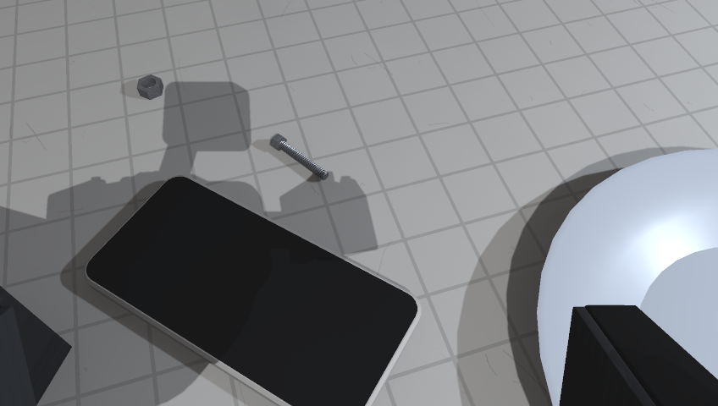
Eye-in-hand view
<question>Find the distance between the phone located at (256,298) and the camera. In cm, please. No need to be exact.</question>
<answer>25 cm.</answer>
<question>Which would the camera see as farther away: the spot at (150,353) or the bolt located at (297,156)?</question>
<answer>The bolt located at (297,156).</answer>
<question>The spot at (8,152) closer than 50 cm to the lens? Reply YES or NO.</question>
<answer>YES.</answer>
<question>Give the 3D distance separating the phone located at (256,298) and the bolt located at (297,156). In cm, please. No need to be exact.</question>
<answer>9 cm.</answer>
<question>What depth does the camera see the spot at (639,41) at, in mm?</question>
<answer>365 mm.</answer>
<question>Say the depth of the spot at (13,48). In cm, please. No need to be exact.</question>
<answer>36 cm.</answer>
